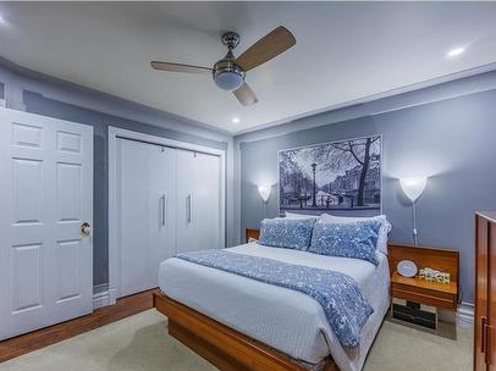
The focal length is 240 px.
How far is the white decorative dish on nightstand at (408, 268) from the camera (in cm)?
264.3
